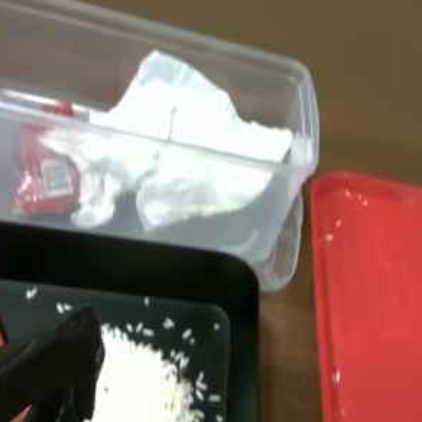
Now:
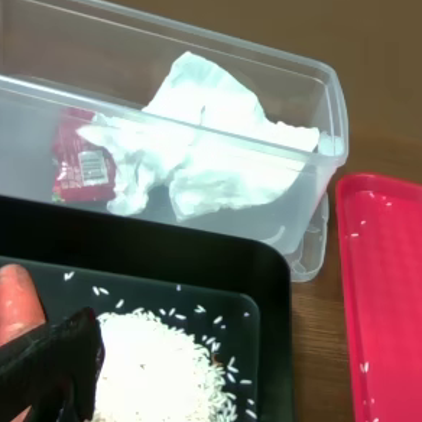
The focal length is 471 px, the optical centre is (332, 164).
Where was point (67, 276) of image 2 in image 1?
[29, 294]
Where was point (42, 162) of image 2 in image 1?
[2, 173]
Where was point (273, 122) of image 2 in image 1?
[246, 121]
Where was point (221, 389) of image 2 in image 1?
[189, 407]
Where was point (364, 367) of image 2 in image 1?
[336, 377]
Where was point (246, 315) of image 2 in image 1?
[216, 328]
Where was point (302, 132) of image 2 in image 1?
[274, 135]
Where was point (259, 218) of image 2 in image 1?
[230, 225]
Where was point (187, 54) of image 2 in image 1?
[155, 52]
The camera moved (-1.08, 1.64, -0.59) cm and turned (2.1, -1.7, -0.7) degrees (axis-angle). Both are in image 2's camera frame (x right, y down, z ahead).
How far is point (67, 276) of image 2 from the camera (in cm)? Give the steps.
Match in image 1: (29, 294)
Lens distortion: too large to triangulate
Depth ~ 28.8 cm
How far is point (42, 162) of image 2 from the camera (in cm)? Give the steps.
Match in image 1: (2, 173)
Lens distortion: too large to triangulate
Depth ~ 29.7 cm
